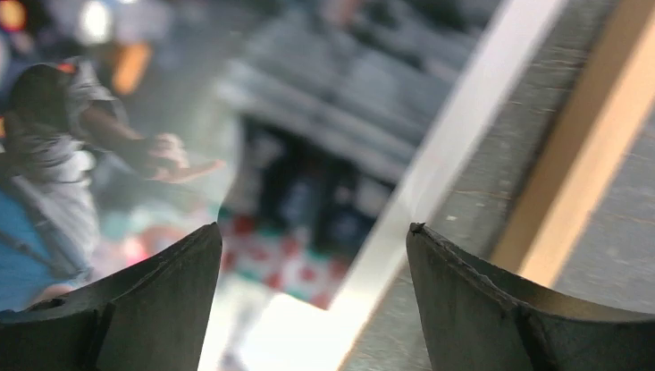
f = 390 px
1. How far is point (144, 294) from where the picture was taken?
82 mm
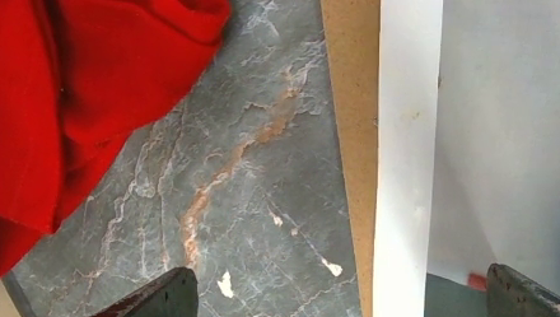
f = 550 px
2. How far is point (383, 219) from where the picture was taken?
159 mm
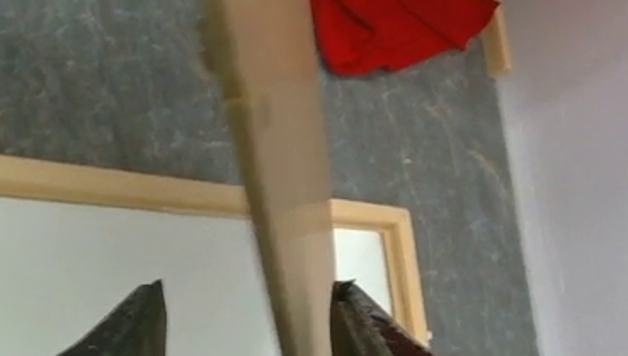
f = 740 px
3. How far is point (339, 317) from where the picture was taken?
126 mm
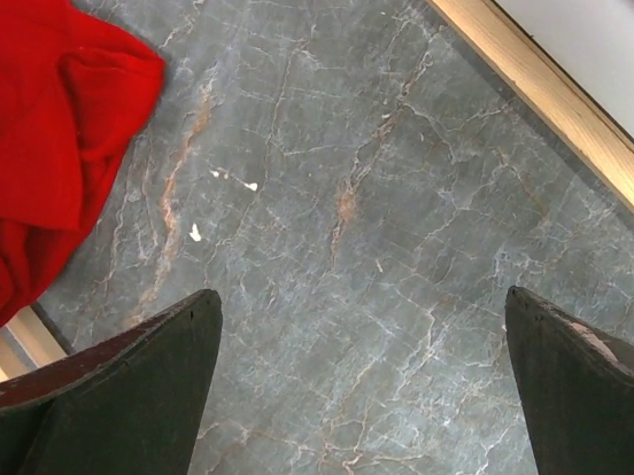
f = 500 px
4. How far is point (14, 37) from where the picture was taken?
321 mm
